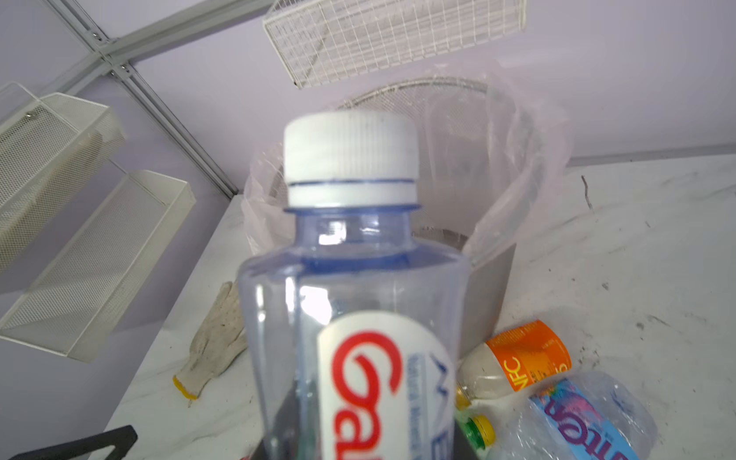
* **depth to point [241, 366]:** 53.5cm
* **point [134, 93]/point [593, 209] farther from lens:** point [134, 93]
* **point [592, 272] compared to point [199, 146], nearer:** point [592, 272]
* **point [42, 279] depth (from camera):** 48.9cm
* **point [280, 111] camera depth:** 62.3cm
